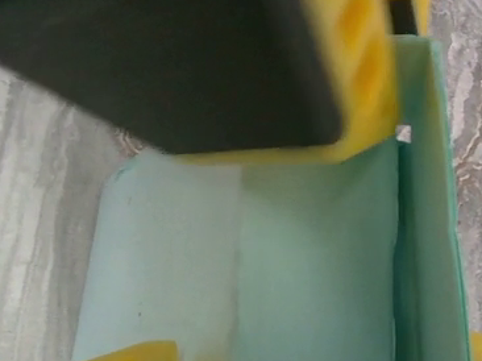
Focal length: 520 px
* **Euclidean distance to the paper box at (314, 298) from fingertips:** 1.2 centimetres
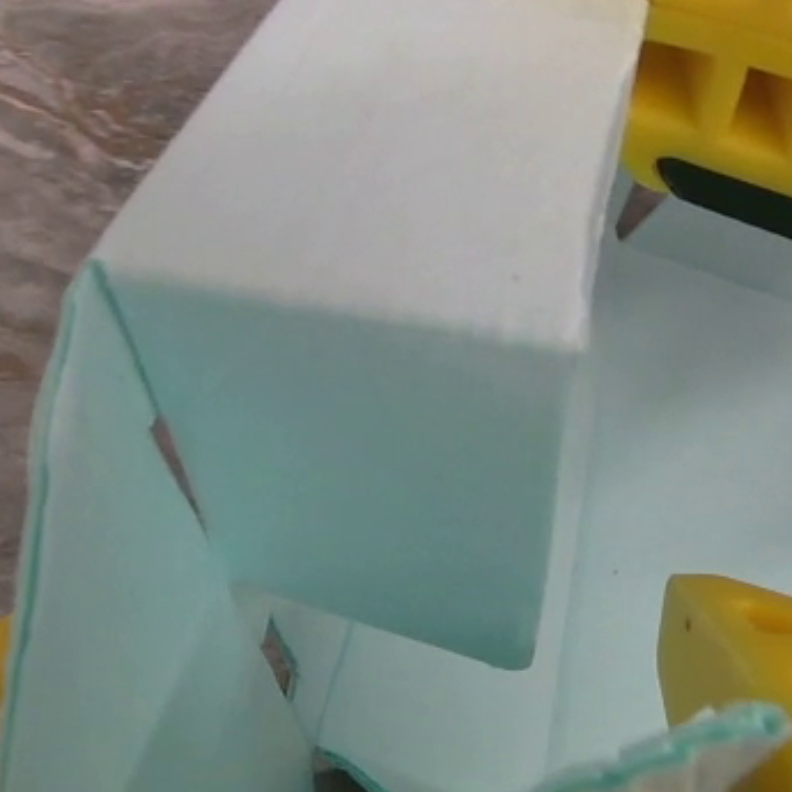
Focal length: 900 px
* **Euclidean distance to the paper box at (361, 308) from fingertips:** 4.3 centimetres
